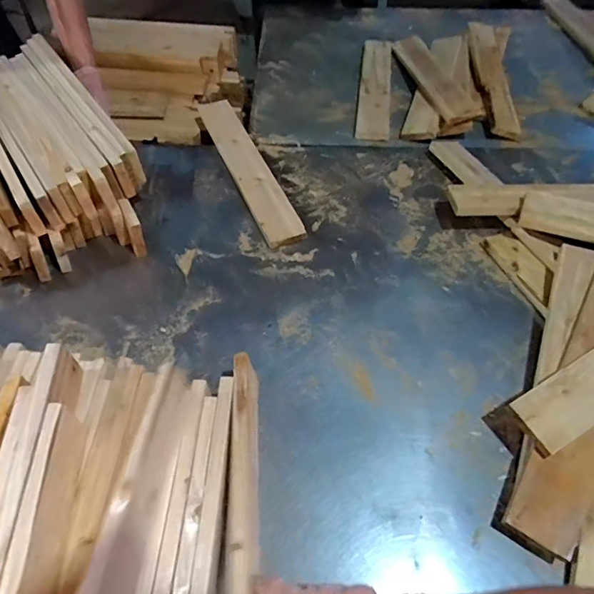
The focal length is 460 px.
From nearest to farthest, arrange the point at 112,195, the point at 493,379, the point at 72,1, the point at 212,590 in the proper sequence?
the point at 212,590, the point at 493,379, the point at 112,195, the point at 72,1

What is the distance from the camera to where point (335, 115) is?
122.1 cm

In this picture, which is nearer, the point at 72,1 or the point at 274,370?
the point at 274,370

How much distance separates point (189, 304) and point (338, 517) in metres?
0.440

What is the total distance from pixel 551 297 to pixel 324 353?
429 millimetres

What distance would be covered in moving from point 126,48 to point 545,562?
5.122 ft

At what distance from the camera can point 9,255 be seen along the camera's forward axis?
32.82 inches

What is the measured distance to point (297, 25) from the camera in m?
1.640

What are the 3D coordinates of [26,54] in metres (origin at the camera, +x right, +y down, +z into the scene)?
(-0.641, -0.574, 1.099)

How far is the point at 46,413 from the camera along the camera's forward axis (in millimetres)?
542

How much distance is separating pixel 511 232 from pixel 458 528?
604 mm

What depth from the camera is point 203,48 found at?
1398 millimetres

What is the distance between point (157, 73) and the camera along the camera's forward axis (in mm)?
1379

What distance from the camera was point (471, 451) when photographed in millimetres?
689

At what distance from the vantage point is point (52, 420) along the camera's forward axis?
21.34 inches

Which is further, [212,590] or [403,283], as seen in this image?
[403,283]

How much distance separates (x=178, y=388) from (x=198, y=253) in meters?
0.396

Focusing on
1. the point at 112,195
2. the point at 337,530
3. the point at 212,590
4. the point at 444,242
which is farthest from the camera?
the point at 444,242

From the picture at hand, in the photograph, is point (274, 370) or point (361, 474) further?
point (274, 370)

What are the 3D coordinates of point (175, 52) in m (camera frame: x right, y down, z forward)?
(-0.363, -0.730, 1.386)

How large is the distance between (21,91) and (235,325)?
27.88 inches

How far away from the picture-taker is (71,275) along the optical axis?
2.947 ft

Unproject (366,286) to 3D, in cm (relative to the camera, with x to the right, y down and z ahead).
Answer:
(13.2, -2.0, 87.7)
